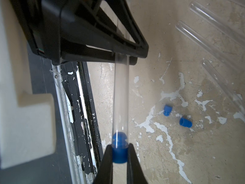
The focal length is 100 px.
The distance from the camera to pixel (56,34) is 6.9 cm.
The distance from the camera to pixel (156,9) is 24.4 cm.
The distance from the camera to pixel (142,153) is 25.7 cm.
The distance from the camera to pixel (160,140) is 24.7 cm.
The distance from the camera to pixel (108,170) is 6.5 cm.
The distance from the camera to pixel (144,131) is 25.5 cm.
